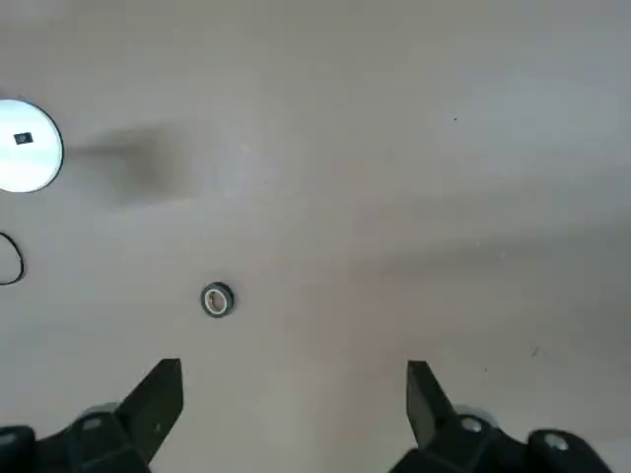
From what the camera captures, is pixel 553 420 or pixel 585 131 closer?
pixel 585 131

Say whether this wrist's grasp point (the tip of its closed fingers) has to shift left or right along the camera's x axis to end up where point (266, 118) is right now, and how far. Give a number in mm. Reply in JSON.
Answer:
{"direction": "left", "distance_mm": 68}

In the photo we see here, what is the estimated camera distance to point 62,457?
0.299 ft

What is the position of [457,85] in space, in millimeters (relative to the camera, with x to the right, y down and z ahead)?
(207, -231, 560)

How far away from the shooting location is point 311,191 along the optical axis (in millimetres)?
591

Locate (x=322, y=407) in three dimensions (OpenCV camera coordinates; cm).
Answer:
(0.9, 27.9, 64.2)

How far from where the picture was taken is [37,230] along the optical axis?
2.003 ft

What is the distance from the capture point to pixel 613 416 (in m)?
0.63

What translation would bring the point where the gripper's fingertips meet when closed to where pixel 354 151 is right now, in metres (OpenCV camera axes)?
(0.064, -0.188, 0.423)

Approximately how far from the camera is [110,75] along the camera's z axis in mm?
571

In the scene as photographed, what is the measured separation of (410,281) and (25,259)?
2.054ft

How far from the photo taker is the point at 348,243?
0.60m

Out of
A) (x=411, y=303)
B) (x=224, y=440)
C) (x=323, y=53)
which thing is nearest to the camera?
(x=323, y=53)

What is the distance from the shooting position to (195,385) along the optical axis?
2.108 feet

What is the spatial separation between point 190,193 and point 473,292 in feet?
1.55

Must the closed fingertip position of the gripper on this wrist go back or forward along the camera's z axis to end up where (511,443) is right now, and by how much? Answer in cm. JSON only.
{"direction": "back", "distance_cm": 5.8}

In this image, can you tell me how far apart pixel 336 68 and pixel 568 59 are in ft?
1.10

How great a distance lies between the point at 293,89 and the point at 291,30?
83mm

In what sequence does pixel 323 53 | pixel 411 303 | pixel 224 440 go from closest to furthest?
pixel 323 53
pixel 411 303
pixel 224 440

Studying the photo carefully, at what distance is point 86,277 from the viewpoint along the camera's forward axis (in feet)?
2.03

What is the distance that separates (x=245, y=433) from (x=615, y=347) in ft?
2.06

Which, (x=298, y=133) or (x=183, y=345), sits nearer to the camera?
(x=298, y=133)

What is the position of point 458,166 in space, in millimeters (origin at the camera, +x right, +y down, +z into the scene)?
(215, -115, 579)

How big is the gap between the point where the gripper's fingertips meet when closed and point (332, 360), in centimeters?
49.5

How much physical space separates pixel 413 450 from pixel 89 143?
0.66 metres

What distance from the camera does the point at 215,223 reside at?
0.60 m

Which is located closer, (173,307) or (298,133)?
(298,133)
